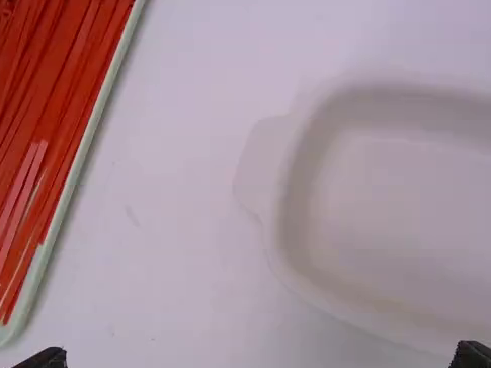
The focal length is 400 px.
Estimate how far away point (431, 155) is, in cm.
25.1
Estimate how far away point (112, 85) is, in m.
0.307
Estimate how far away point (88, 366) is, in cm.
26.9
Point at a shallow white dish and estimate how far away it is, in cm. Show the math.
Position in the image: (418, 207)
Edges: (400, 341), (424, 85)
Span in pixels = √((424 − 400)² + (341 − 85)²) = 257 px
Physical span ≈ 14.4 cm
Depth = focal length × physical span ÷ span in pixels = 400 × 14.4 ÷ 257 = 22.4 cm
